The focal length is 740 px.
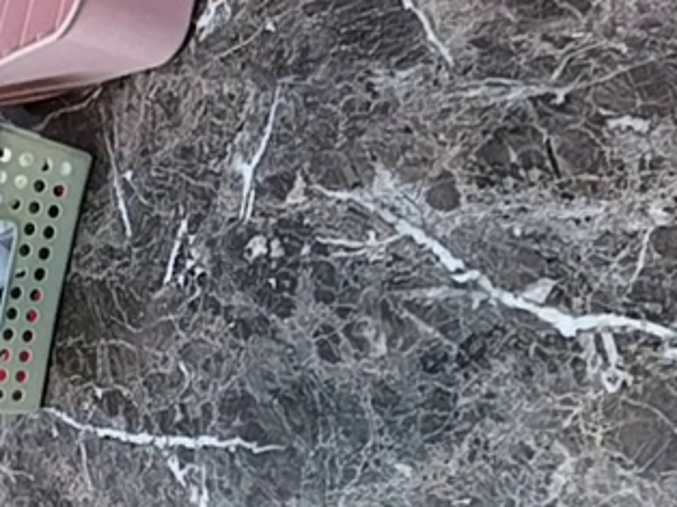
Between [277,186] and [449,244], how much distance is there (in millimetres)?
108

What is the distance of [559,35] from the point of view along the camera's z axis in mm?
268

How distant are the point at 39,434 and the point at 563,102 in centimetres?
43.2

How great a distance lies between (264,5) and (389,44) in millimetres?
104

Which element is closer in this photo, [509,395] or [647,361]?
[647,361]

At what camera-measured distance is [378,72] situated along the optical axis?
0.329 meters

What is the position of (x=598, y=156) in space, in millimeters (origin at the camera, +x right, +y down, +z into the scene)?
(92, -35, 250)

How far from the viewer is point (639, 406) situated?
0.226 m

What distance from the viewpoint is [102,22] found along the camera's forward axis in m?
0.394

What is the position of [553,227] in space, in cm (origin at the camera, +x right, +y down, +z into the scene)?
(7.7, -1.0, 25.9)

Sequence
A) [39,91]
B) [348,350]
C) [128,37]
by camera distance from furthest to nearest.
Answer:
1. [39,91]
2. [128,37]
3. [348,350]

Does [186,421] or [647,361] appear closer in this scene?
[647,361]

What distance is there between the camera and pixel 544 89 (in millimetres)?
270

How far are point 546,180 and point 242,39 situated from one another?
0.214 metres

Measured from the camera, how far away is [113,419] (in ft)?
1.433

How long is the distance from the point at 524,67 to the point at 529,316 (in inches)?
3.83

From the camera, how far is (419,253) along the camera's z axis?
29.7 centimetres

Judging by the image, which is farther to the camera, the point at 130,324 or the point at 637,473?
the point at 130,324

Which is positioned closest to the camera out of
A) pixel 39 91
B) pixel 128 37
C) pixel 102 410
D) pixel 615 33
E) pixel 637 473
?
pixel 637 473

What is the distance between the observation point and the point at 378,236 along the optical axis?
313 millimetres

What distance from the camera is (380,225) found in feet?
1.031

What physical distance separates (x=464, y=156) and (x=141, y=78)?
0.272 meters

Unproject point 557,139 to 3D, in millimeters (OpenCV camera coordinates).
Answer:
(80, -43, 263)
